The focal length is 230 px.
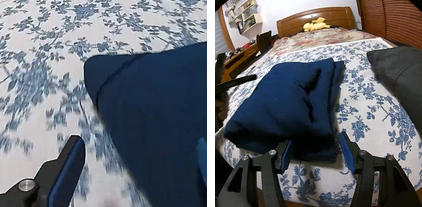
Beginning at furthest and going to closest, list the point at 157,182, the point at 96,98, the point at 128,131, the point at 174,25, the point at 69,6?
the point at 69,6
the point at 174,25
the point at 96,98
the point at 128,131
the point at 157,182

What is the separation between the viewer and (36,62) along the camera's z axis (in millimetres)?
289

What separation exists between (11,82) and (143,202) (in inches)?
7.84

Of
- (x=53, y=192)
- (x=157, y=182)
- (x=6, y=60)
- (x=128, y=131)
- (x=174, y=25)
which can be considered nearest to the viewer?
(x=53, y=192)

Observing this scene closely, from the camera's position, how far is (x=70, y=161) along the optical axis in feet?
0.317

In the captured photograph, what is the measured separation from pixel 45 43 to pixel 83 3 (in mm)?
142

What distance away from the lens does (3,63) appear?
0.954 ft

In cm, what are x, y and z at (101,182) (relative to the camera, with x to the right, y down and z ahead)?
(-0.3, 6.4, 18.0)

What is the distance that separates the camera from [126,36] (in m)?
0.329

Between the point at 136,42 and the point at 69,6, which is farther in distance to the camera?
the point at 69,6

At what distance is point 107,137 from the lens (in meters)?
0.210

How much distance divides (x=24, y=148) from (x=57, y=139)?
0.032m

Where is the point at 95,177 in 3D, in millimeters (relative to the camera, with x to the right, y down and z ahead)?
(-8, 61, 183)

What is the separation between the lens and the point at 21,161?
0.635 ft

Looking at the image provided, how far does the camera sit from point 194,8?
0.398 m

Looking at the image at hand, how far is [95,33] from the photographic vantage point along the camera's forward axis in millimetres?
334

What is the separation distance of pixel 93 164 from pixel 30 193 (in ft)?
0.392

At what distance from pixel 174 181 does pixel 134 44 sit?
0.216m

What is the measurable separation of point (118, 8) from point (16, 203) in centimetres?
38.5

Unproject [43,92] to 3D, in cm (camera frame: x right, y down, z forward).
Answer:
(-6.7, -1.1, 25.2)

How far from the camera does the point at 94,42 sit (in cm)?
31.8

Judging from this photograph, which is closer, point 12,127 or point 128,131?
point 128,131
